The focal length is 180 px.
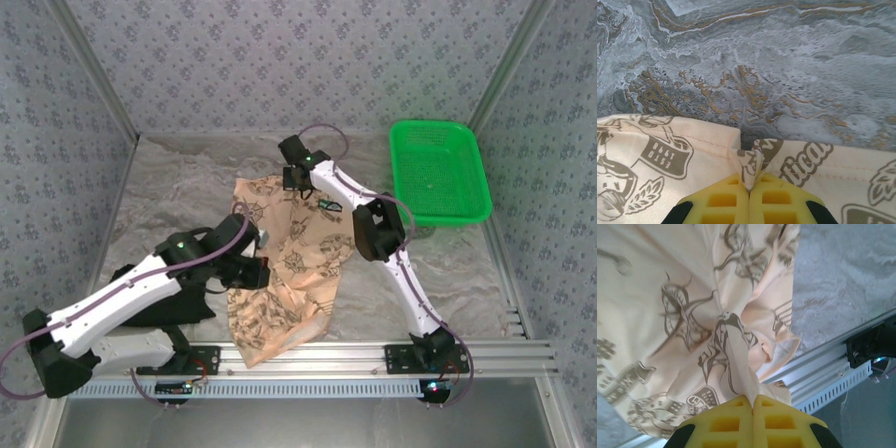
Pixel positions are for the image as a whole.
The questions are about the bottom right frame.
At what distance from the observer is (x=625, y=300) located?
0.606 ft

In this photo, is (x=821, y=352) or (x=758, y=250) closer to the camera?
(x=758, y=250)

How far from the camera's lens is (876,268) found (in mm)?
375

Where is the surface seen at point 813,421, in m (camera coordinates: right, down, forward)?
(0.022, 0.030, 0.063)

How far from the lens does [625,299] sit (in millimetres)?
184

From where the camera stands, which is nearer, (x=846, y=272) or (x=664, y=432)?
(x=664, y=432)

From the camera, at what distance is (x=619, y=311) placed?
0.605 ft

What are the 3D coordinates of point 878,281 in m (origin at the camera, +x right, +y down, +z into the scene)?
(0.277, -0.117, 0.386)

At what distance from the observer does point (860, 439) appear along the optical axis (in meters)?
0.459

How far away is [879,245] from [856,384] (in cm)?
29.9

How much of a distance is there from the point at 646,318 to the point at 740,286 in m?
0.106

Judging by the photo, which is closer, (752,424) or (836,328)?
(752,424)

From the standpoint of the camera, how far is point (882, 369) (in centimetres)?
44.7

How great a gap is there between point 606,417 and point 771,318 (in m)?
0.232

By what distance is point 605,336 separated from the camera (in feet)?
0.605

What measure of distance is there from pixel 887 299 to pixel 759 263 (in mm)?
367

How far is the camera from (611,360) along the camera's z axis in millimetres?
192
